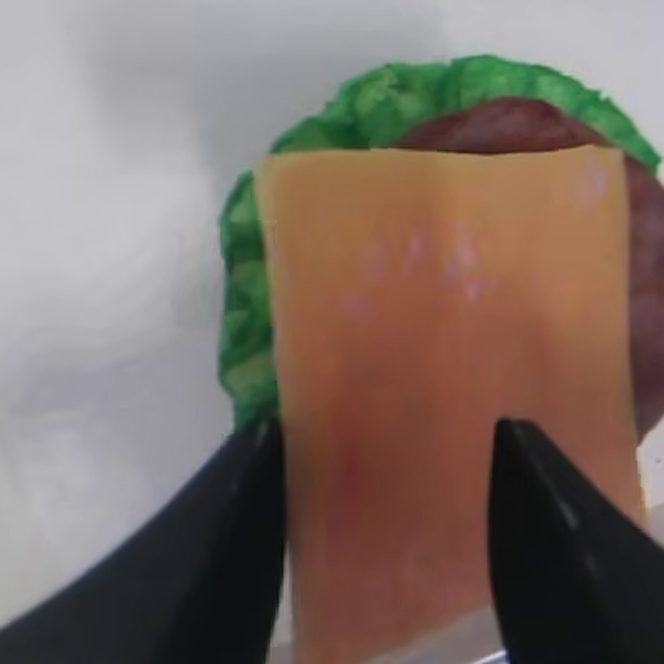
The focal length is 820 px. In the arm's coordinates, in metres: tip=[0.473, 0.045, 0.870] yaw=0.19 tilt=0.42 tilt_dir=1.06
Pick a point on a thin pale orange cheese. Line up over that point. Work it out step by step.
Thin pale orange cheese: pixel (447, 287)
Spot straight below the gripper: (388, 448)
Offset right in the image: about 0.012 m
Offset up in the image: about 0.023 m
Image right, in the arm's axes = (cos(yaw), sin(yaw)) = (cos(0.19), sin(0.19)) = (0.982, 0.189)
Image up, in the arm's axes = (-sin(yaw), cos(yaw)) = (-0.189, 0.982)
Move = offset right * image right + offset up * image up = 0.012 * (0.982, 0.189) + 0.023 * (-0.189, 0.982) = (0.007, 0.025) m
Goal = tip + move = (0.473, 0.045) + (0.007, 0.025) = (0.480, 0.070) m
Distance to move = sqrt(0.007^2 + 0.025^2) = 0.026 m
Lined up to begin with (within 0.02 m)? 0.026 >= 0.02, so no
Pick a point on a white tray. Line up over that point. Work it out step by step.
White tray: pixel (74, 67)
Spot straight below the gripper: (388, 448)
Offset right in the image: about -0.048 m
Offset up in the image: about 0.067 m
Image right, in the arm's axes = (cos(yaw), sin(yaw)) = (cos(0.19), sin(0.19)) = (0.982, 0.189)
Image up, in the arm's axes = (-sin(yaw), cos(yaw)) = (-0.189, 0.982)
Move = offset right * image right + offset up * image up = -0.048 * (0.982, 0.189) + 0.067 * (-0.189, 0.982) = (-0.060, 0.057) m
Goal = tip + move = (0.473, 0.045) + (-0.060, 0.057) = (0.413, 0.102) m
Distance to move = sqrt((-0.060)^2 + 0.057^2) = 0.083 m
Lined up to begin with (within 0.02 m)? 0.083 >= 0.02, so no
